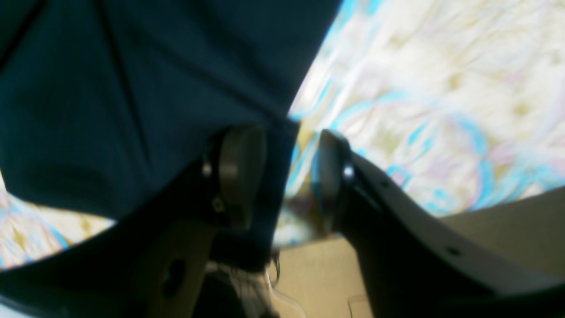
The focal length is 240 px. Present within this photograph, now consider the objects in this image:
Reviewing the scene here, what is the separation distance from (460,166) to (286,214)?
92mm

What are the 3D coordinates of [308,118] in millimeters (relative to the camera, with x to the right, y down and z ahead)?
(13, -21, 124)

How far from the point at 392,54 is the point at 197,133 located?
10.6cm

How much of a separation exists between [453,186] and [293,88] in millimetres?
96

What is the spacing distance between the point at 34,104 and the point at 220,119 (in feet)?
0.355

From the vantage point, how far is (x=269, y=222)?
134 millimetres

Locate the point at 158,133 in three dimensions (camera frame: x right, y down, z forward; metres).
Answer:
(-0.067, -0.014, 0.132)

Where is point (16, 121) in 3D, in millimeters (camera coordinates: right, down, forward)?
(-154, -22, 137)

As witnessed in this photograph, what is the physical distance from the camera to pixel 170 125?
131 millimetres

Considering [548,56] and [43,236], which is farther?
[43,236]

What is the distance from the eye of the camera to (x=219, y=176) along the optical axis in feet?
0.267

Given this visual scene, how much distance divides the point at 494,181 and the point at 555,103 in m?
0.045

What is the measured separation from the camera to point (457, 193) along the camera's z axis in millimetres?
124

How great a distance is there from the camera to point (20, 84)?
0.436 ft

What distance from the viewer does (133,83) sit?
0.128m

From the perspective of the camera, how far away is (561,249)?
0.411 ft

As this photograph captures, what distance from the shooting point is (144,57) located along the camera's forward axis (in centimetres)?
12.4

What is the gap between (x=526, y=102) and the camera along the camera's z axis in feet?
0.372

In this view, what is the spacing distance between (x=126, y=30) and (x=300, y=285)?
0.166m
